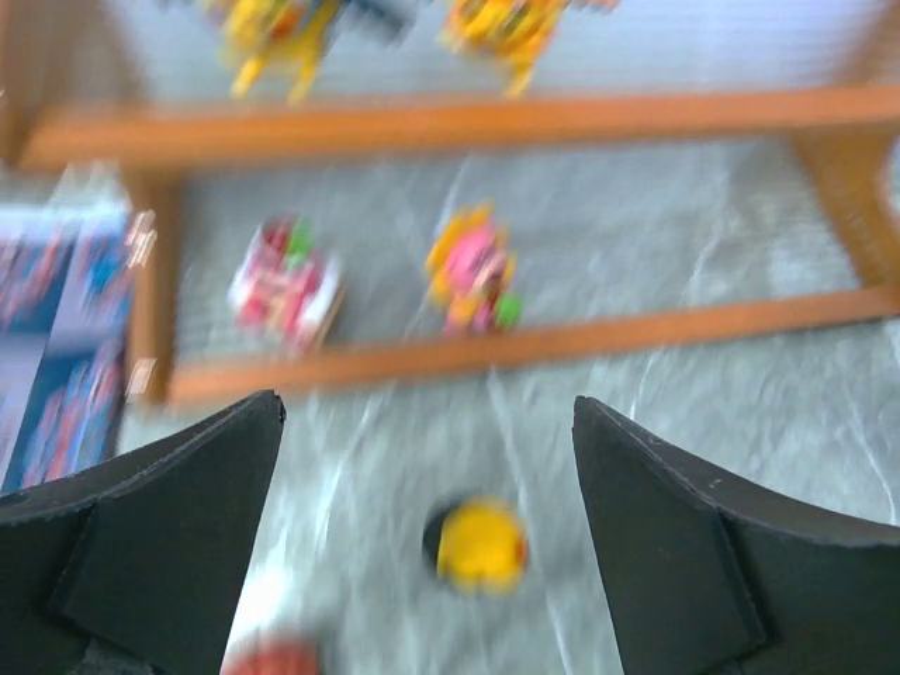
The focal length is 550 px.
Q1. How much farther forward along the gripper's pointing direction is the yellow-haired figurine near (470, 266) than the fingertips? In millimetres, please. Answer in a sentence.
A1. The forward offset of the yellow-haired figurine near (470, 266) from the gripper's fingertips along the gripper's pointing direction is 127 mm.

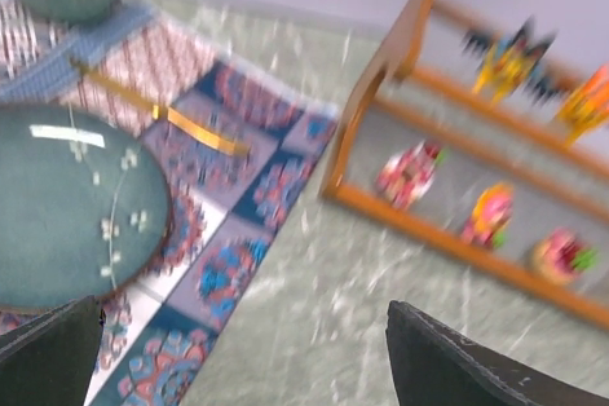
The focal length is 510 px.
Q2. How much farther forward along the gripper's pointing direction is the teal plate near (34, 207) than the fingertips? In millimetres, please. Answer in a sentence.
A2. The forward offset of the teal plate near (34, 207) from the gripper's fingertips along the gripper's pointing direction is 219 mm.

